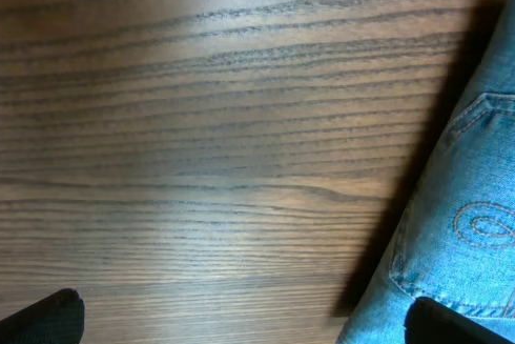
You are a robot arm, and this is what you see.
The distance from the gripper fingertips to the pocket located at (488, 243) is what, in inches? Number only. 6.0
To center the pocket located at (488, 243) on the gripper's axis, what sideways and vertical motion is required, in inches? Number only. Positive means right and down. [5.0, 1.3]
